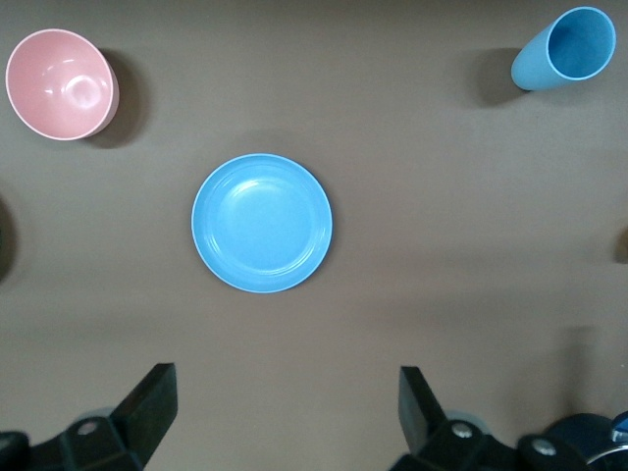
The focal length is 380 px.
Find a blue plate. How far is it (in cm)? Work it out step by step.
Pixel: (260, 211)
Edge pixels: (191, 223), (332, 223)
Size in the image = 332 − 191 = 141 px
Physical size ≈ 20.0 cm
Depth = focal length × physical size / size in the image = 380 × 20.0 / 141 = 53.9 cm
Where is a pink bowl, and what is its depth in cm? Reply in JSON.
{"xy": [62, 83], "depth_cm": 51.8}
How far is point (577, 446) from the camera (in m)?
0.56
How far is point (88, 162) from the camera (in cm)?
54.7
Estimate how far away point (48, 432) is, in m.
0.61
